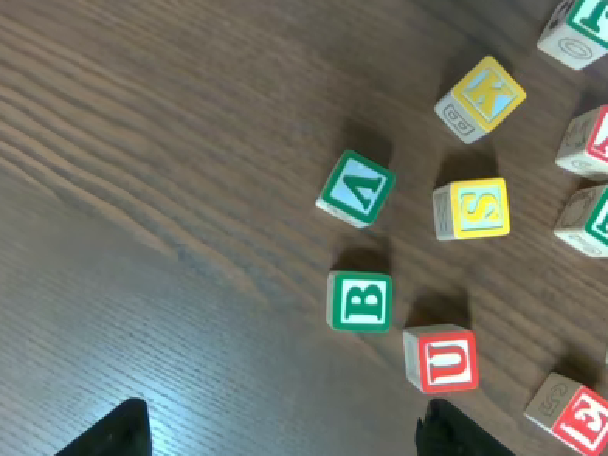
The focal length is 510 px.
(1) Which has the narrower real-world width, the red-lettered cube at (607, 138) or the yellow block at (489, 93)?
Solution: the yellow block
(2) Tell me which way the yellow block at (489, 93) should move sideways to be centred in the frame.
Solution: left
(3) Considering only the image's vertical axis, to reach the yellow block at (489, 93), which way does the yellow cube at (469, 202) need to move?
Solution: up
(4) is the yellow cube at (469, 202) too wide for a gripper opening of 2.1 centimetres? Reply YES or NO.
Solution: YES
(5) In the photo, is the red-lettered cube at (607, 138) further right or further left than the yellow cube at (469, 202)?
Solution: right
